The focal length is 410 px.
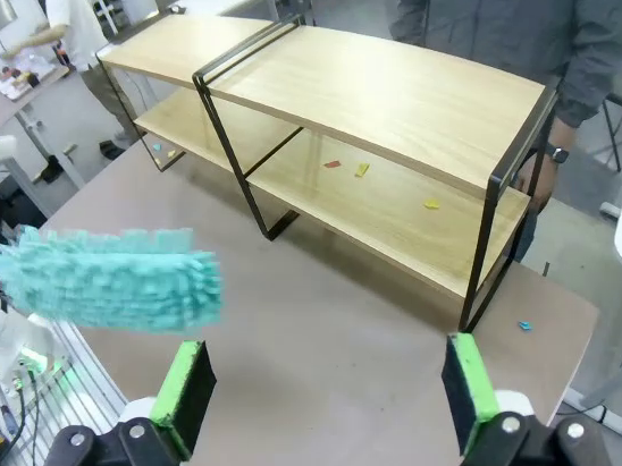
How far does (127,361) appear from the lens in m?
0.672

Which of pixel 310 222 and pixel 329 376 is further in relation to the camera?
pixel 310 222

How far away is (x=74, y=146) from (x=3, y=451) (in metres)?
2.719

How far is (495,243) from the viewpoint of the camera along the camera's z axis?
0.496 meters

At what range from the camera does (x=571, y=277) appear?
1.395 metres

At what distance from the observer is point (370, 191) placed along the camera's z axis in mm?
598

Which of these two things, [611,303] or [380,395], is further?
[611,303]

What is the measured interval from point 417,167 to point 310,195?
0.877ft

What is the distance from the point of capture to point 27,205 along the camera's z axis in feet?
7.314

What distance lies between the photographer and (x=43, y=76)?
1806 millimetres

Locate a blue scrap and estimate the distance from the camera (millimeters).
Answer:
[524, 327], 573 millimeters

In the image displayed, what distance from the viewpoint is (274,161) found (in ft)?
2.237

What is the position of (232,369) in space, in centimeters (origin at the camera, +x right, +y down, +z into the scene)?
(-12.8, 22.0, 63.3)

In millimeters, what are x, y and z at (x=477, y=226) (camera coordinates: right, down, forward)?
(224, -10, 523)

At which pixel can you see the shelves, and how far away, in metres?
(379, 89), 0.439 metres

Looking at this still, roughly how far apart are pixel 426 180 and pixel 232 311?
1.287 feet

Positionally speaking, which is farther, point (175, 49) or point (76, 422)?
point (76, 422)

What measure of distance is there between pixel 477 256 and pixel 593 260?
1435mm

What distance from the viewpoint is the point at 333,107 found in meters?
0.434
